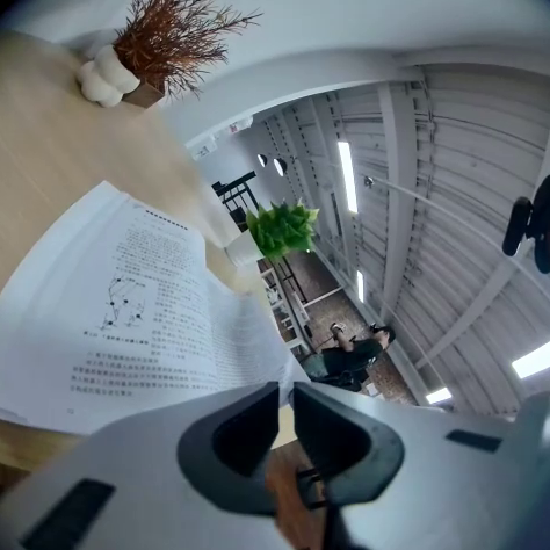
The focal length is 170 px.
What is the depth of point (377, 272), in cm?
374.4
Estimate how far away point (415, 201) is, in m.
2.025
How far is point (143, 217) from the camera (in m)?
0.166
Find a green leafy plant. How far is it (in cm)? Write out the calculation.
Location: (281, 230)
Edge pixels: (253, 235), (311, 227)
Apparent size = √((311 − 253)² + (235 − 227)²) = 59 px
Physical size ≈ 17.2 cm
Distance from the camera = focal length × physical size ÷ apparent size = 170 × 17.2 ÷ 59 = 49.6 cm
